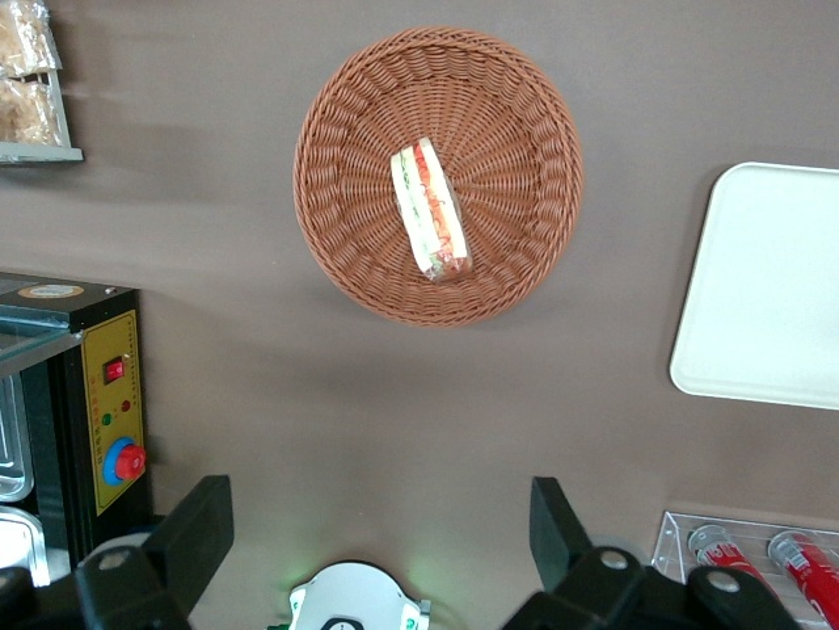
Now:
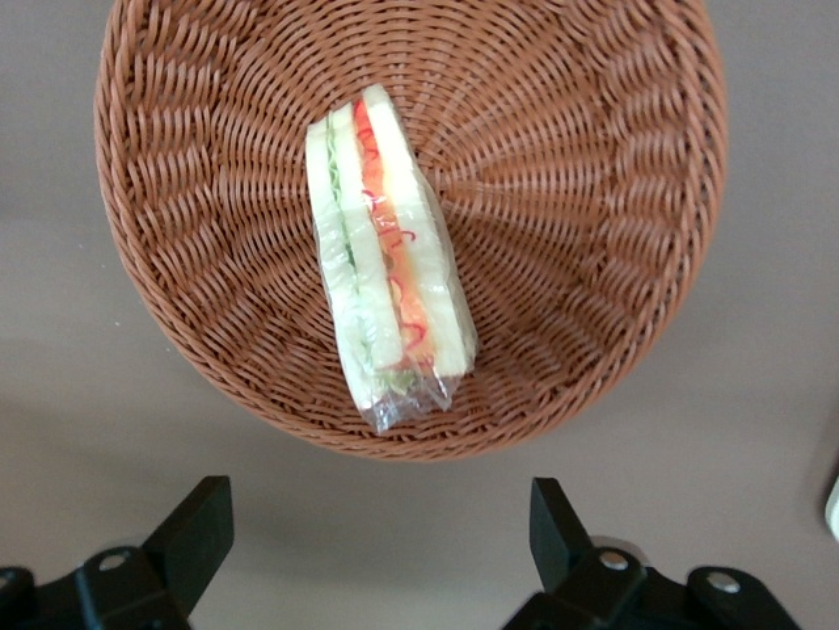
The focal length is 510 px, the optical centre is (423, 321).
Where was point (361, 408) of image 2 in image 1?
[422, 271]
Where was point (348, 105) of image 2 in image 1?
[410, 146]
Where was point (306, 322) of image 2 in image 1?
[381, 258]
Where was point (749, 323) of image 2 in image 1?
[616, 259]
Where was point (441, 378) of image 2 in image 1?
[456, 258]
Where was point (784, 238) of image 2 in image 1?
[628, 213]
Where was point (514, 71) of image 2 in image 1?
[489, 131]
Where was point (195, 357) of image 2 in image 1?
[330, 270]
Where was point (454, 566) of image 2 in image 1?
[459, 413]
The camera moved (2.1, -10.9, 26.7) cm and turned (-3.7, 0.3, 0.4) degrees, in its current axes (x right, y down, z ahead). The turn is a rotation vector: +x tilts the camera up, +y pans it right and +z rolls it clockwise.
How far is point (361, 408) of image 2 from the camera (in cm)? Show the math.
In image 1: (422, 271)
Lens distortion: small
Corrected for the turn = (422, 271) rotated by (3.7, -0.3, -0.4) degrees = (419, 238)
Disparity in y = 238 - 408 = -170 px
Pixels from centre = 238 - 321 = -83 px
Depth = (focal length · move down - pixels from centre · move ahead) / disparity = (510 · (-10.9) - (-83) · 26.7) / (-170) = (-5559 - (-2216.1)) / (-170) = -3342.9 / (-170) = 19.7 cm
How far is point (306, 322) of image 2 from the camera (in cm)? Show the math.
In image 1: (381, 258)
Lens distortion: small
Corrected for the turn = (381, 258) rotated by (3.7, -0.3, -0.4) degrees = (377, 225)
Disparity in y = 225 - 322 = -97 px
Pixels from centre = 225 - 321 = -96 px
Depth = (focal length · move down - pixels from centre · move ahead) / disparity = (510 · (-10.9) - (-96) · 26.7) / (-97) = (-5559 - (-2563.2)) / (-97) = -2995.8 / (-97) = 30.9 cm
